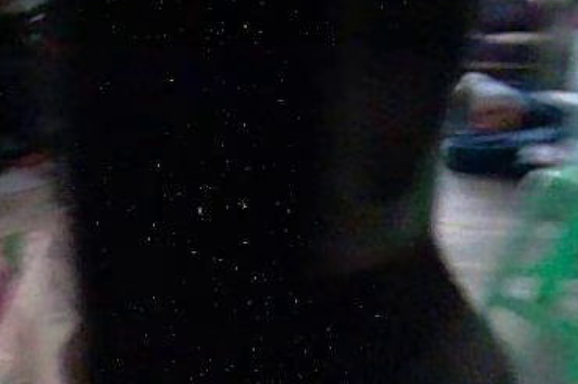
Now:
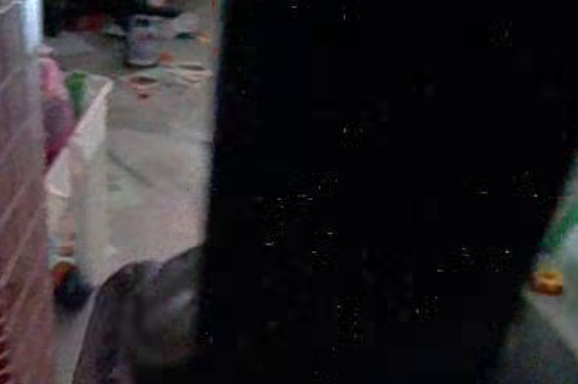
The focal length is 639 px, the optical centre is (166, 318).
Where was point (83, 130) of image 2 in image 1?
[25, 290]
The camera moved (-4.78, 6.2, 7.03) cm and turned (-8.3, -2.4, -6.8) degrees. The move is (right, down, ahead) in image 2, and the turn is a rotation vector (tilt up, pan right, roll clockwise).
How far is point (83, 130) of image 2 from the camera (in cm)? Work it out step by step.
Match in image 1: (25, 290)
Lens distortion: small
Without the rotation = (25, 290) rotated by (8.3, 2.4, 6.8) degrees = (60, 182)
Shift in y = 182 - 130 = 52 px
Pixels from centre = 182 - 318 = -136 px
Depth = (focal length * move down - pixels from centre * move ahead) / shift = (639 * 6.2 - (-136) * 7.03) / 52 = (3961.8 - (-956.08)) / 52 = 4917.88 / 52 = 94.6 cm
